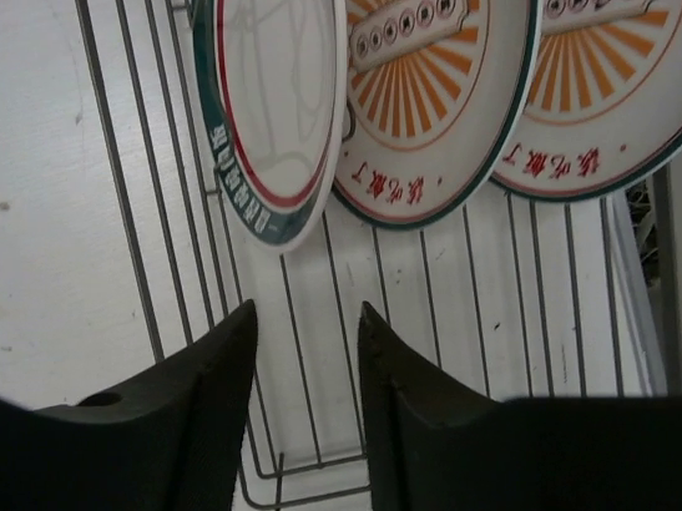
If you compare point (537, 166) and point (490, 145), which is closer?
point (490, 145)

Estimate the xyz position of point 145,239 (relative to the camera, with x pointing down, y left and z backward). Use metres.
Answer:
(-0.010, 0.128, -0.316)

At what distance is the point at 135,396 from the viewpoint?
76mm

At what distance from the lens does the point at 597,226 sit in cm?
35.7

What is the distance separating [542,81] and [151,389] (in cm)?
25.4

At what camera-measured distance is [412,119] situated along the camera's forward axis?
23.9 cm

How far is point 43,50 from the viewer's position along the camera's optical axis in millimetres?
295

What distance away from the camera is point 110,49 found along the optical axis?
300mm

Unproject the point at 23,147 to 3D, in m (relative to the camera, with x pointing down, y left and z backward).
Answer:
(-0.068, 0.201, -0.300)

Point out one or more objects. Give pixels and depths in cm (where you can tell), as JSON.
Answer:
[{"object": "white plate", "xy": [277, 90]}, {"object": "dish rack", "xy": [127, 202], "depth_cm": 31.1}]

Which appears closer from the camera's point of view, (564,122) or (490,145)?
(490,145)

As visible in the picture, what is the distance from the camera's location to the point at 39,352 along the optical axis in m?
0.316

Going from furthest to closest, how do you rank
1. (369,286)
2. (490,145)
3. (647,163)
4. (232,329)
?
(369,286), (647,163), (490,145), (232,329)

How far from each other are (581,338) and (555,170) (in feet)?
0.540

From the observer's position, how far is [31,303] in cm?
31.2

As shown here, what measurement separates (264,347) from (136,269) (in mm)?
100

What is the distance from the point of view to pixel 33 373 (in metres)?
0.317

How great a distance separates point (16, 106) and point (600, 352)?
436mm
